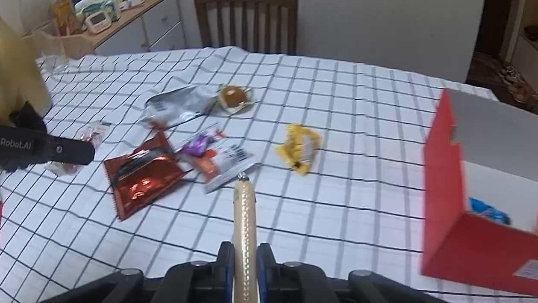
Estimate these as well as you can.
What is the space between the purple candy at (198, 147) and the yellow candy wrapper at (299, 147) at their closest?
About 3.6 inches.
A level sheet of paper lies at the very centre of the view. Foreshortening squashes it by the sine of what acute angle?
About 42 deg.
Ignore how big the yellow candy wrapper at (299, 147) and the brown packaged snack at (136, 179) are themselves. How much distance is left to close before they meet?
About 5.1 inches.
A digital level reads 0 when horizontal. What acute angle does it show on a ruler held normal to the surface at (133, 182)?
About 43 deg.
